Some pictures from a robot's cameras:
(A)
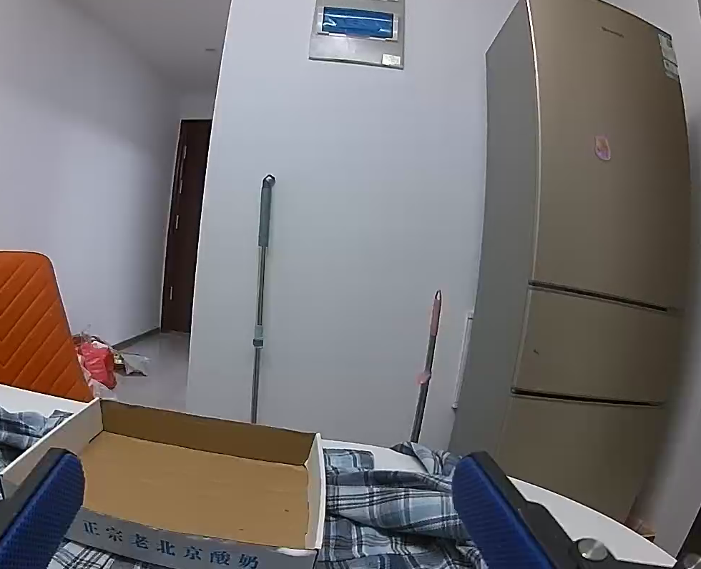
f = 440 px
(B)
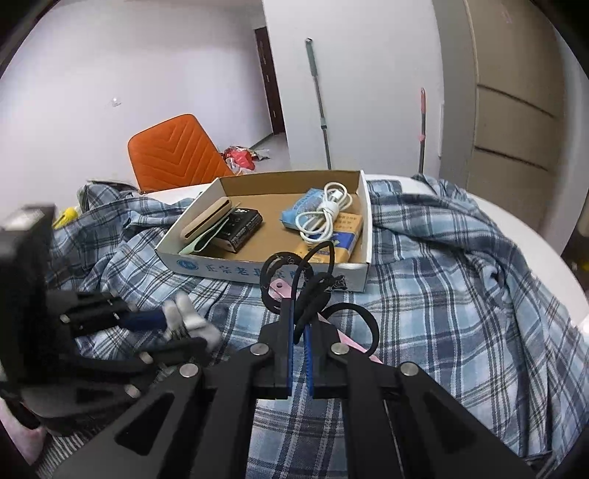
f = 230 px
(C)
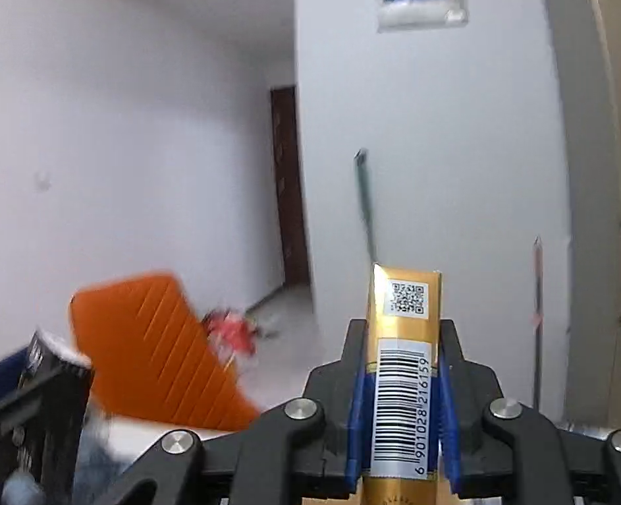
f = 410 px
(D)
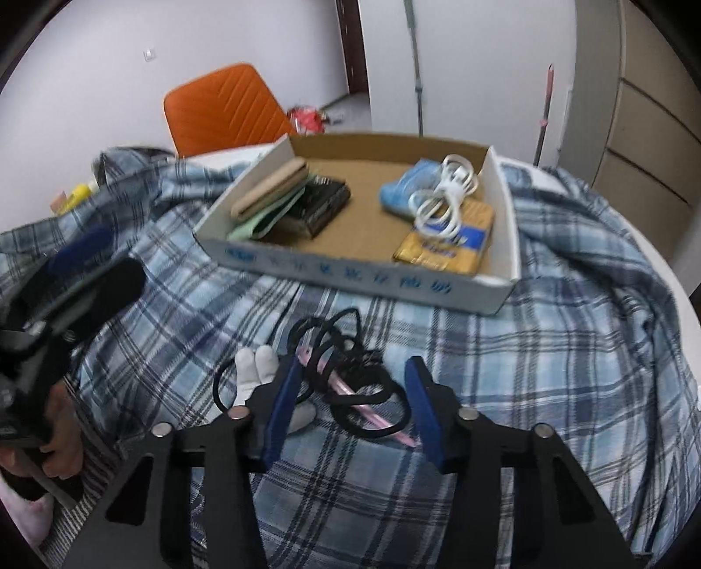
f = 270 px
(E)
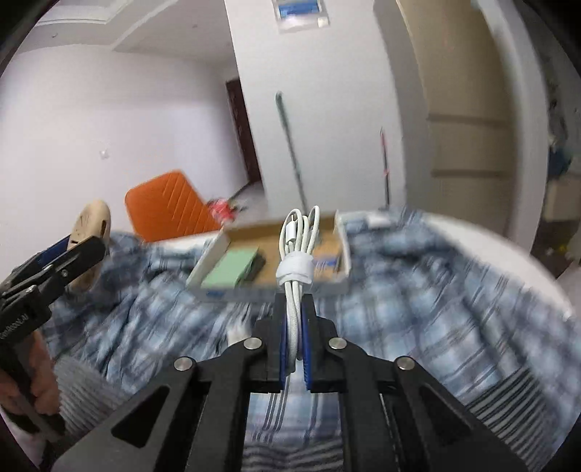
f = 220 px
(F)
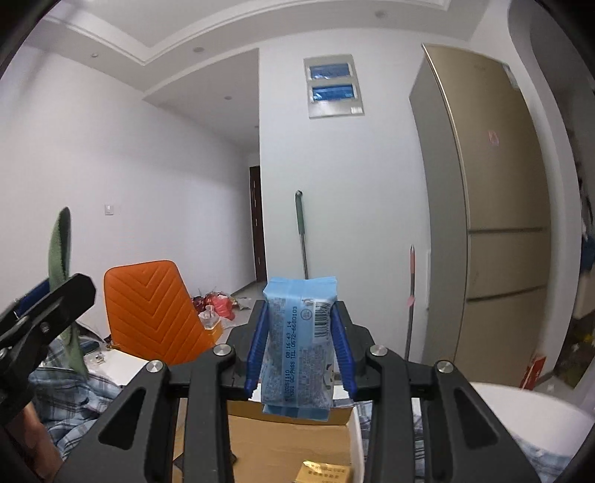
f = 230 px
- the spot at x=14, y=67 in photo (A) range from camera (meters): 1.63
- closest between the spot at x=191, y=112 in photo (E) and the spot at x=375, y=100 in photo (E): spot at x=375, y=100 in photo (E)
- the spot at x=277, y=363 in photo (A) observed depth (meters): 1.47
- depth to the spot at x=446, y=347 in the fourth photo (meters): 0.16
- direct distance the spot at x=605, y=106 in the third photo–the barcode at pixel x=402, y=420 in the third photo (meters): 1.02
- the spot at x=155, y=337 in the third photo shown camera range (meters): 1.01
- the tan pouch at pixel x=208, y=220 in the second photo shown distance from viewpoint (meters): 0.25
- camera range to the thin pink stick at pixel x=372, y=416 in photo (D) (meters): 0.13
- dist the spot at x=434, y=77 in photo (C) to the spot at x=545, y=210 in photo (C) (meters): 0.62
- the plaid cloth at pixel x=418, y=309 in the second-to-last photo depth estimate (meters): 0.24
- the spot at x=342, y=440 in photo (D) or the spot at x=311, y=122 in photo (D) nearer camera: spot at x=342, y=440 in photo (D)
